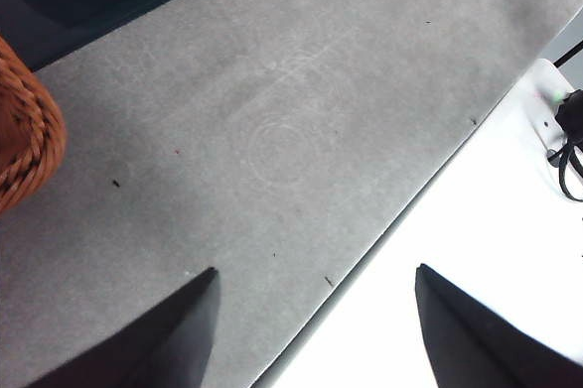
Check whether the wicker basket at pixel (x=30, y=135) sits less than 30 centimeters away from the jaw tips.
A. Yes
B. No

A

